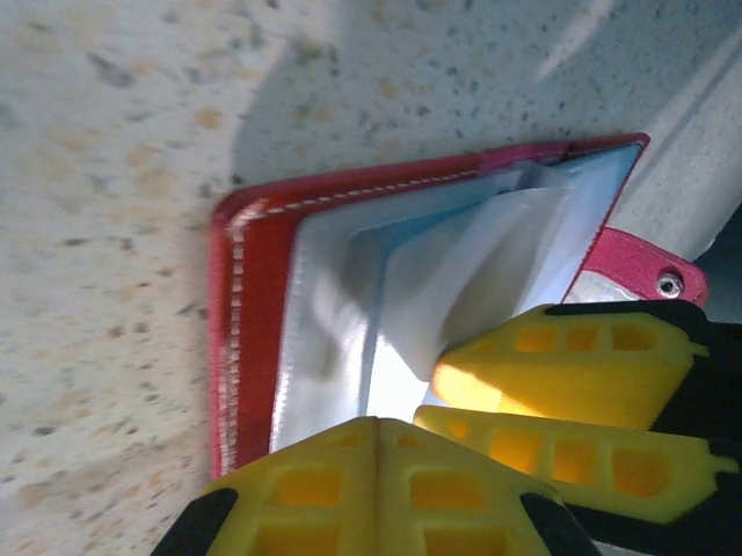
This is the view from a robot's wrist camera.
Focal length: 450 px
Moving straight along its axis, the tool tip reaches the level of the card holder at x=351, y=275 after 7 millimetres.
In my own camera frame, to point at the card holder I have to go up.
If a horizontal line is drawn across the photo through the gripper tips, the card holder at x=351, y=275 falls above it.
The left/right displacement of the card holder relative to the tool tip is 5 millimetres to the left.
